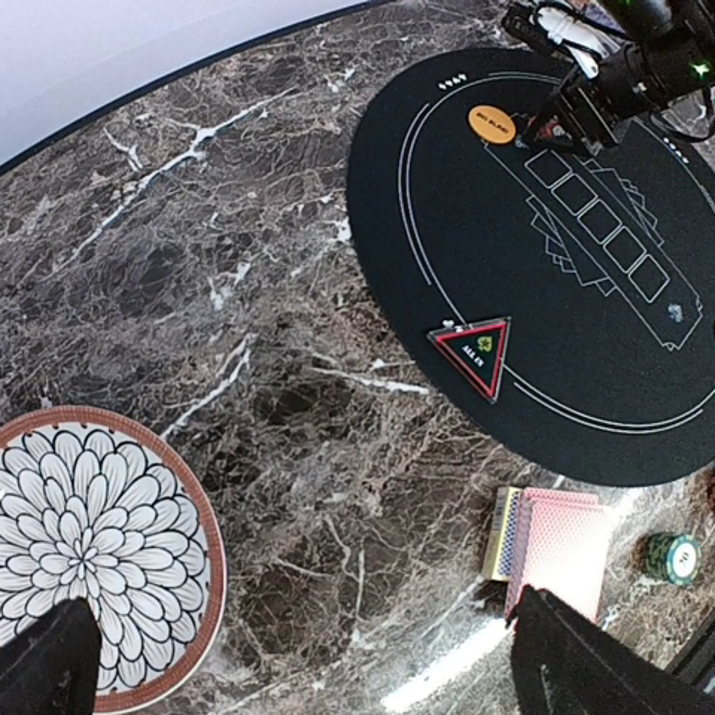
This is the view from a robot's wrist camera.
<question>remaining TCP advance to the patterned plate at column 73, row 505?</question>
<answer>18.9 cm.</answer>
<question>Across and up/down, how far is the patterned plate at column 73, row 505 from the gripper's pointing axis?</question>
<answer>15.5 cm to the left, 13.5 cm down.</answer>
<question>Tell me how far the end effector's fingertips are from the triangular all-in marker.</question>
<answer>31.4 cm.</answer>
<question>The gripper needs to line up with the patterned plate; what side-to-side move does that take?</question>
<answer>15.5 cm to the left.</answer>
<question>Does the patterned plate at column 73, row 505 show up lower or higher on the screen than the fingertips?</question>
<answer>Higher.</answer>
